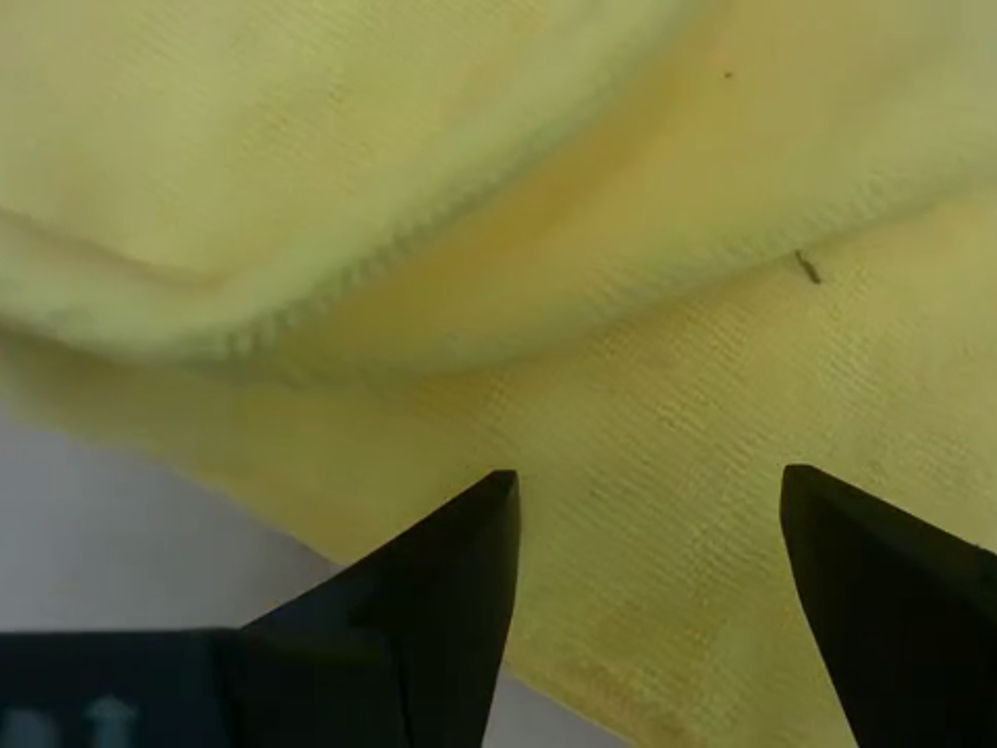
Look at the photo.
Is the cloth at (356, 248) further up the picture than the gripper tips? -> Yes
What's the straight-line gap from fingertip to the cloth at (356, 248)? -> Approx. 2.5 in
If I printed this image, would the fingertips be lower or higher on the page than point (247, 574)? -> Higher
